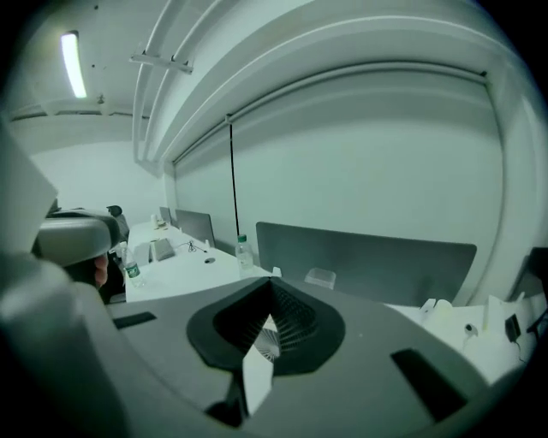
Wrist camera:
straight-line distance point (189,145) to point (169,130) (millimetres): 327
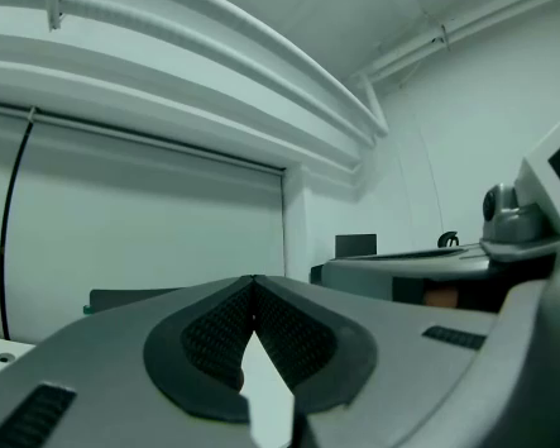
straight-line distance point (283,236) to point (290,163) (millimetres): 577
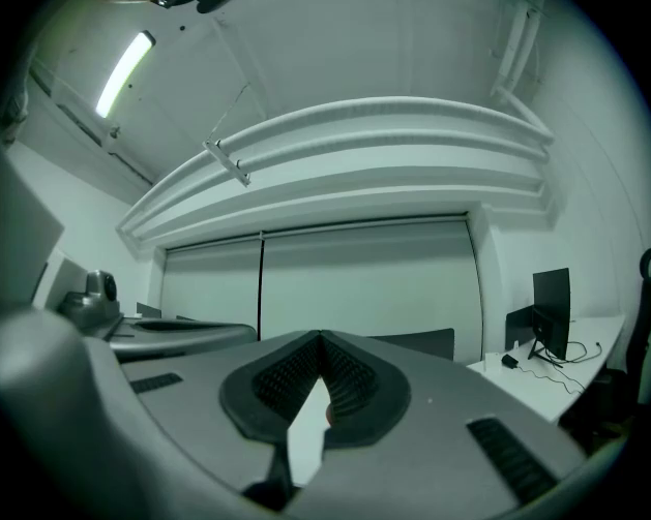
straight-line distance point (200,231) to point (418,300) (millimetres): 2011
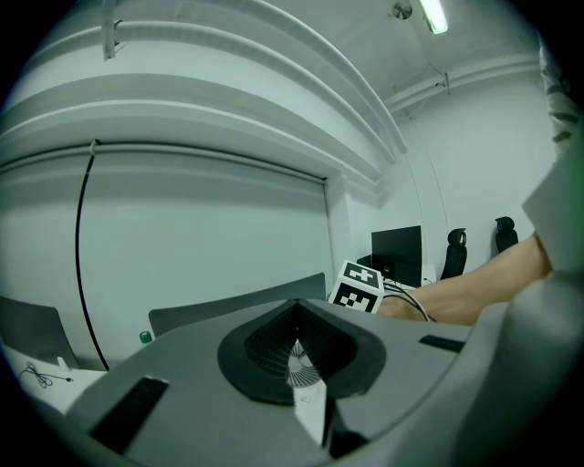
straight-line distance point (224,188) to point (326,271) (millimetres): 1002
